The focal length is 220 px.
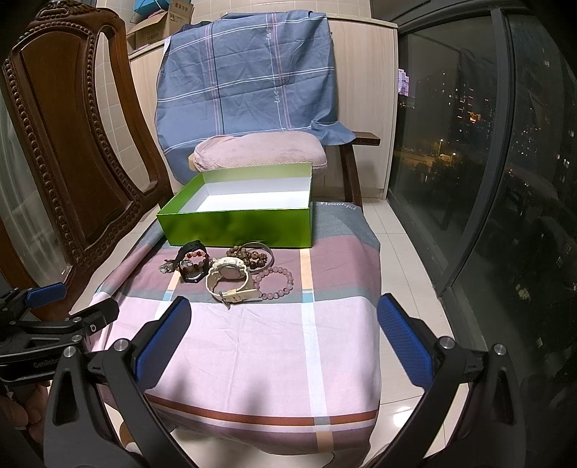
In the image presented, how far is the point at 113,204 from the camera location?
0.302m

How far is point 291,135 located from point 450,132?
63.2 centimetres

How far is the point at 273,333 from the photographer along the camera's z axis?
0.240m

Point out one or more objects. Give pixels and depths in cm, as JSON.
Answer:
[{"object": "cloth", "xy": [259, 341], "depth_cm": 23.1}]

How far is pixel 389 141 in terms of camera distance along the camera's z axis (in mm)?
1079

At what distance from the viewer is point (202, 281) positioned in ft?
1.034

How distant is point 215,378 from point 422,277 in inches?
35.18

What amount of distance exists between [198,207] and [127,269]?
23.9 centimetres

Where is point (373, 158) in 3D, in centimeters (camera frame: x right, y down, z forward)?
(50.3, -43.2, 115.4)

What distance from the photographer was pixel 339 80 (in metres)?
0.902

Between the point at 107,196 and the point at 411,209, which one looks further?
the point at 411,209

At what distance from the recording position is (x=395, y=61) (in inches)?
30.98

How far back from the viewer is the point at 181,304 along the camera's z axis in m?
0.096

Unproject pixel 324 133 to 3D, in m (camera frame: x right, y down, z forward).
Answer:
(0.171, -0.446, 0.901)

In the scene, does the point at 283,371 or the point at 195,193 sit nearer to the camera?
the point at 283,371

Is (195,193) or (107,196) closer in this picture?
(107,196)

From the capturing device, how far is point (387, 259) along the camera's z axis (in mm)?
905

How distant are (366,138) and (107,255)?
3.287 feet
